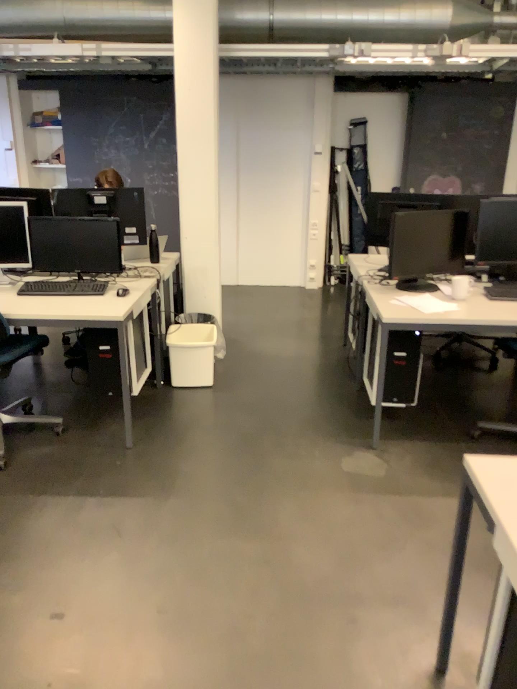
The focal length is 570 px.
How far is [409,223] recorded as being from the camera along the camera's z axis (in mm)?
3170

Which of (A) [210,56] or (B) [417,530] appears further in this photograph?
(A) [210,56]

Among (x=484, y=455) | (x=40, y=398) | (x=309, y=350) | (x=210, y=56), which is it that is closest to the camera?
(x=484, y=455)

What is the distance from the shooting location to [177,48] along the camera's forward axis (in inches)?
149

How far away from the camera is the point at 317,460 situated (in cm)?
289

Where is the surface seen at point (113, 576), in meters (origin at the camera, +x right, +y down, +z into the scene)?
(-0.53, 0.88, 2.10)

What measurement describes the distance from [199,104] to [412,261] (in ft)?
6.06

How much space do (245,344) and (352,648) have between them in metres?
2.90

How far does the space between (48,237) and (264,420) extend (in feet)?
5.30

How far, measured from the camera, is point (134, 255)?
4.13 metres

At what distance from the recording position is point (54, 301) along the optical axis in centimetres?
289

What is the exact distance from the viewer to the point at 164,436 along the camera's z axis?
3.11 m

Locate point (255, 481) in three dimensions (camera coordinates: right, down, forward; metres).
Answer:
(-0.01, 0.69, 2.70)

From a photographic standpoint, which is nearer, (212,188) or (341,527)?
(341,527)

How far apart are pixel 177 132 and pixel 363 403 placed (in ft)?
7.33

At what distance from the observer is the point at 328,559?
2.19 metres

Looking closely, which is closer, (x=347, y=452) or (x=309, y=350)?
(x=347, y=452)

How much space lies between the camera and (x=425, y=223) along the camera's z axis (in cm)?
320

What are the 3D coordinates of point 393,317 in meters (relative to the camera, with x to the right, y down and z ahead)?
(0.67, -0.10, 2.81)

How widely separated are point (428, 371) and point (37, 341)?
8.09 feet

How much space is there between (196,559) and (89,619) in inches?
17.5

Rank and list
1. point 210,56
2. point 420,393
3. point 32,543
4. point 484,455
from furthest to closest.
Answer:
point 210,56
point 420,393
point 32,543
point 484,455

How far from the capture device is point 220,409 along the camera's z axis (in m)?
3.44
